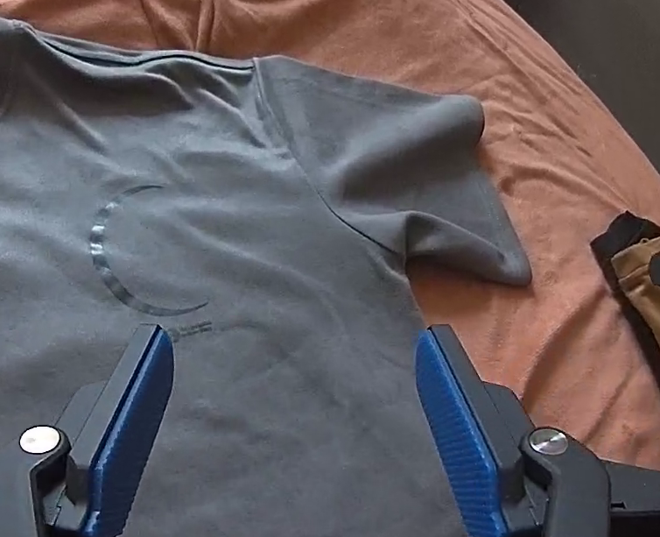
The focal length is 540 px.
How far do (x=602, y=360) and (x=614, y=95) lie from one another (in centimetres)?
116.7

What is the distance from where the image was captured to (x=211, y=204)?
325 mm

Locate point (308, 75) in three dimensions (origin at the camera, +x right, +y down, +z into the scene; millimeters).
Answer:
(-16, -151, 405)

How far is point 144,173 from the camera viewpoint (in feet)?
1.058

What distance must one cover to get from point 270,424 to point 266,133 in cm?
20.4

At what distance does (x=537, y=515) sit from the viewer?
72 mm

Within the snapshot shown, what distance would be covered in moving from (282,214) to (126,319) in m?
0.118

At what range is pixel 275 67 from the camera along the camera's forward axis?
399 mm

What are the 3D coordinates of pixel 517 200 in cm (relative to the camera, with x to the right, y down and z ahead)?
(15.8, -5.4, 43.2)

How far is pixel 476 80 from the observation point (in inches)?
18.92

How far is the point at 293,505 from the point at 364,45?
374 millimetres

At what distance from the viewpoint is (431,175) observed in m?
0.399

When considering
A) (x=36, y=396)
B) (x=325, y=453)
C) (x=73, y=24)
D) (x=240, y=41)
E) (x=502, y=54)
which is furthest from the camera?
(x=502, y=54)

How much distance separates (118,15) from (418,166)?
25.9 cm

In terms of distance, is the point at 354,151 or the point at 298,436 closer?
the point at 298,436

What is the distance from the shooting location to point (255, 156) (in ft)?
1.157

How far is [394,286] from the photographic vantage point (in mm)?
332

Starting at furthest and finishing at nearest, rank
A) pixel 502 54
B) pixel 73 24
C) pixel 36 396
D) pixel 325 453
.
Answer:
pixel 502 54 > pixel 73 24 > pixel 325 453 > pixel 36 396

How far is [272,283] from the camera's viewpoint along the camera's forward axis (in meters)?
0.309

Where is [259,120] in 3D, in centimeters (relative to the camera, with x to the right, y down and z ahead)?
(-5.0, -10.6, 37.6)

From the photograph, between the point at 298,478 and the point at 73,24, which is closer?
the point at 298,478

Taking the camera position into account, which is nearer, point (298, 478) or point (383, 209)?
point (298, 478)

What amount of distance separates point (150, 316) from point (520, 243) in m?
0.273
